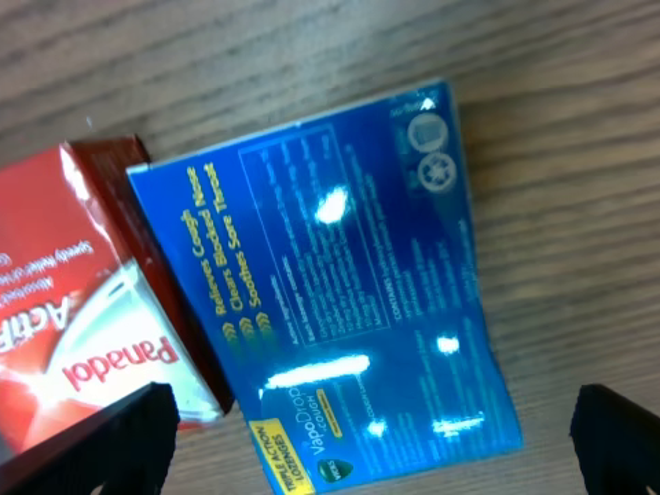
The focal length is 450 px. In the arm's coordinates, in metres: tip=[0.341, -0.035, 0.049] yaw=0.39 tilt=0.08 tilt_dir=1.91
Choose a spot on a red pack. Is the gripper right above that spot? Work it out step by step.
Red pack: pixel (57, 300)
Where the gripper would land: (368, 343)
Error right in the picture ~ -0.085 m
Error up in the picture ~ 0.010 m
Picture right, in the arm's axes = (cos(yaw), sin(yaw)) = (cos(0.39), sin(0.39)) = (0.925, 0.380)
Picture up, in the arm's axes = (-sin(yaw), cos(yaw)) = (-0.380, 0.925)
Move = error right * picture right + error up * picture up = -0.085 * (0.925, 0.380) + 0.010 * (-0.380, 0.925) = (-0.082, -0.023) m
Target = tip + move = (0.341, -0.035) + (-0.082, -0.023) = (0.259, -0.058) m
Distance to move = sqrt((-0.082)**2 + (-0.023)**2) = 0.085 m
Lined up (within 0.02 m)? 0.085 >= 0.02, so no
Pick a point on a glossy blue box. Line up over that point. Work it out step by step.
Glossy blue box: pixel (310, 215)
Where the gripper would land: (368, 343)
Error right in the picture ~ -0.015 m
Error up in the picture ~ 0.035 m
Picture right, in the arm's axes = (cos(yaw), sin(yaw)) = (cos(0.39), sin(0.39)) = (0.925, 0.380)
Picture up, in the arm's axes = (-sin(yaw), cos(yaw)) = (-0.380, 0.925)
Move = error right * picture right + error up * picture up = -0.015 * (0.925, 0.380) + 0.035 * (-0.380, 0.925) = (-0.027, 0.027) m
Target = tip + move = (0.341, -0.035) + (-0.027, 0.027) = (0.314, -0.008) m
Distance to move = sqrt((-0.027)**2 + 0.027**2) = 0.038 m
Already lined up (within 0.02 m)? 0.038 >= 0.02, so no
